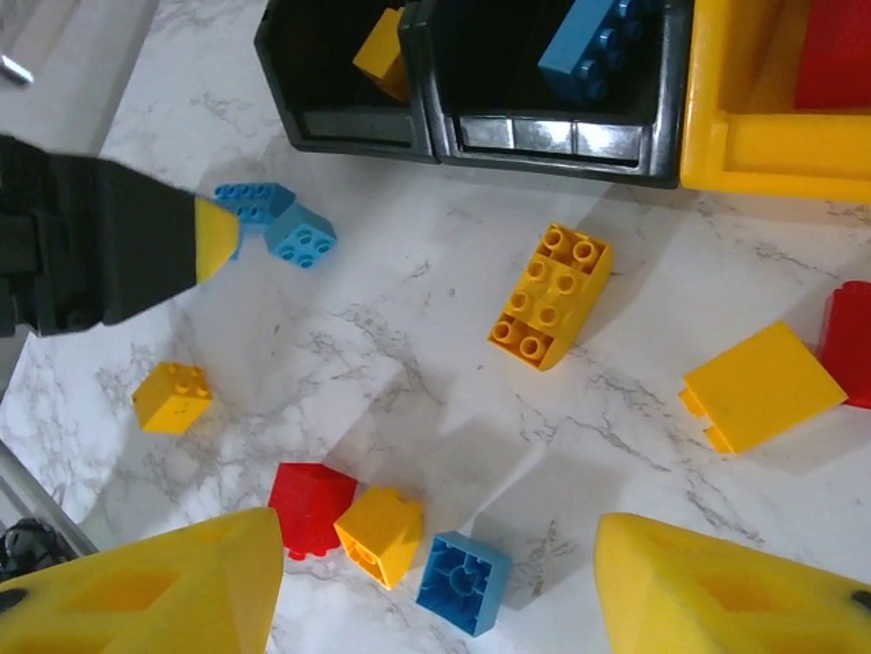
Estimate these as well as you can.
**Question:** Can you tell me the distance from the gripper's fingers to the red brick at column 313, row 507?
A) 9.6 centimetres B) 83.9 centimetres C) 40.8 centimetres D) 19.8 centimetres
**Answer:** D

